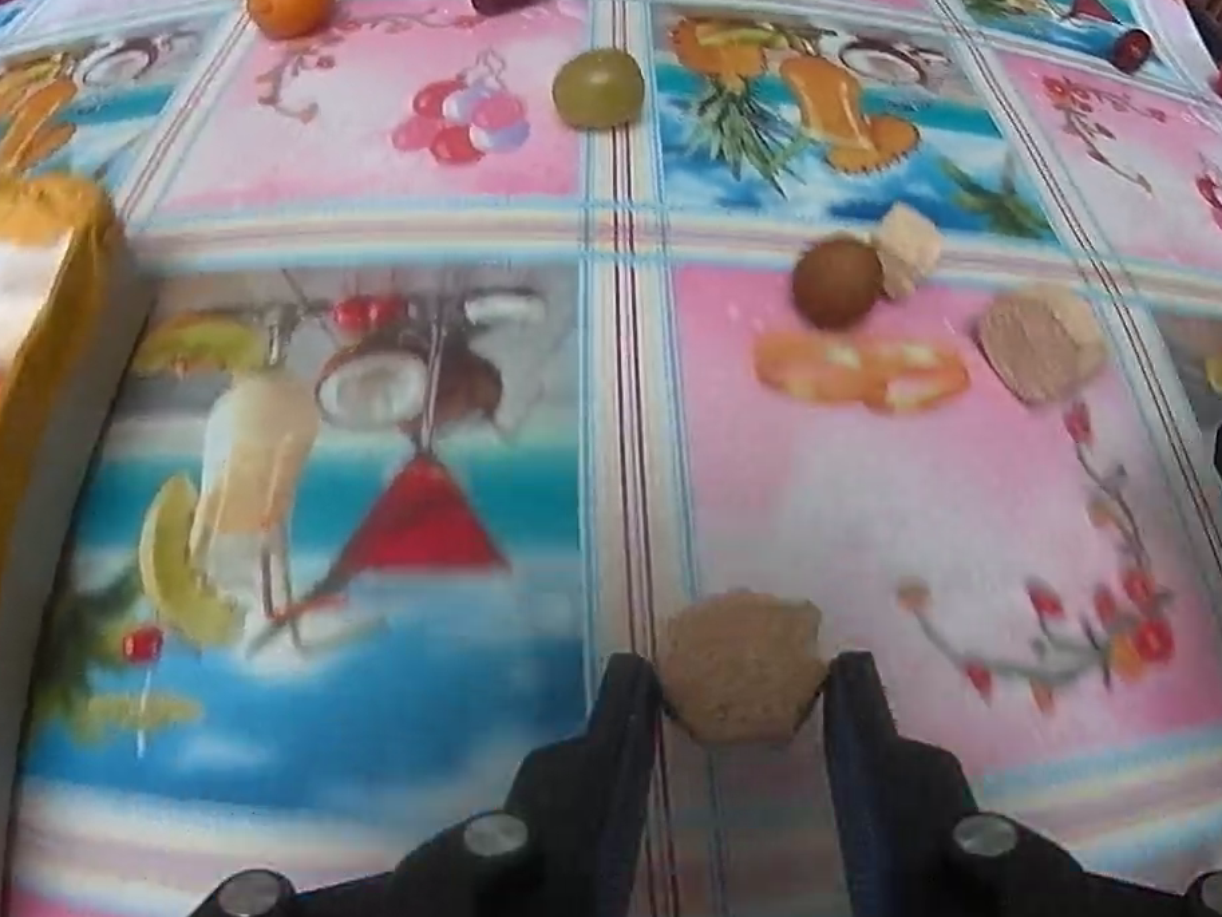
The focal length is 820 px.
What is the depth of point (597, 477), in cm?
16.1
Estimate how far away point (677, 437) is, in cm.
17.0
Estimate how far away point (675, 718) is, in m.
0.113
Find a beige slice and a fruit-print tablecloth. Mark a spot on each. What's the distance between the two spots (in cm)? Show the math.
Beige slice: at (744, 665), depth ≈ 11.1 cm
Fruit-print tablecloth: at (428, 133), depth ≈ 20.8 cm
Gap across the image ≈ 15.0 cm
Depth gap = 20.8 - 11.1 = 9.7 cm
Straight-line distance = √(gap across the image² + depth gap²) = √(15.0² + 9.7²) = 17.9 cm
